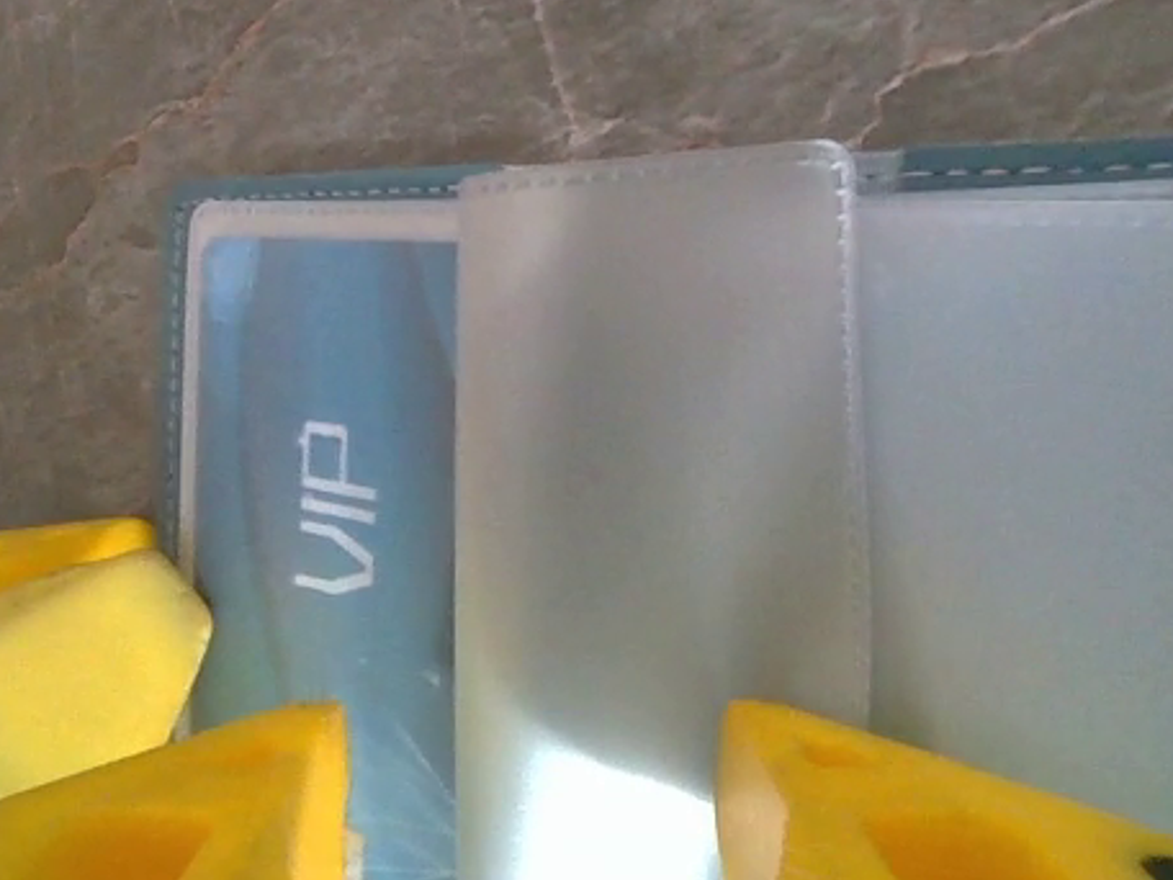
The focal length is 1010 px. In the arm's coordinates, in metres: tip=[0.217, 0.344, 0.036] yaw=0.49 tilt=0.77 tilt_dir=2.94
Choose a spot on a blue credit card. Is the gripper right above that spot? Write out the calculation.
Blue credit card: at (325, 353)
Going straight down, the gripper lands at: (611, 713)
Error right in the image ≈ -0.041 m
Error up in the image ≈ 0.038 m
Image right, in the arm's axes = (cos(yaw), sin(yaw)) = (cos(0.49), sin(0.49)) = (0.882, 0.471)
Image up, in the arm's axes = (-sin(yaw), cos(yaw)) = (-0.471, 0.882)
Move = error right · image right + error up · image up = -0.041 · (0.882, 0.471) + 0.038 · (-0.471, 0.882) = (-0.054, 0.014) m
New position = tip + move = (0.217, 0.344) + (-0.054, 0.014) = (0.163, 0.358) m
Distance to move = √((-0.054)² + 0.014²) = 0.056 m
Lined up (within 0.02 m)? 0.056 ≥ 0.02, so no
